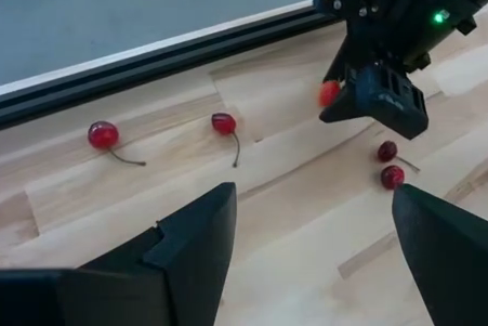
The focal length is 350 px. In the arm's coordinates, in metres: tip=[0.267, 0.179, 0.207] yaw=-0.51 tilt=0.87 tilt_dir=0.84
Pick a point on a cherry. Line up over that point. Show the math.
Cherry: at (102, 134)
Where the gripper would land: (235, 275)
Gap right in the picture ≈ -0.119 m
Gap up in the picture ≈ 0.103 m
Picture right, in the arm's axes = (cos(yaw), sin(yaw)) = (cos(-0.51), sin(-0.51)) = (0.873, -0.488)
Picture up, in the arm's axes = (-sin(yaw), cos(yaw)) = (0.488, 0.873)
Move = gap right * picture right + gap up * picture up = -0.119 * (0.873, -0.488) + 0.103 * (0.488, 0.873) = (-0.054, 0.148) m
New position = tip + move = (0.267, 0.179) + (-0.054, 0.148) = (0.213, 0.327) m
Length of the move = sqrt((-0.054)^2 + 0.148^2) = 0.158 m
Lined up already (within 0.02 m)? 0.158 >= 0.02, so no
